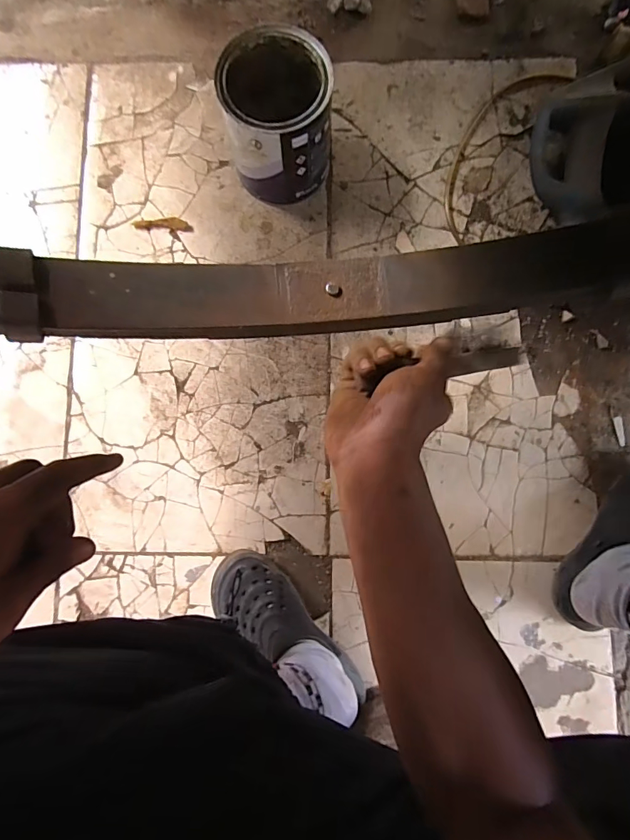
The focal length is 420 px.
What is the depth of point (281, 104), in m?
0.530
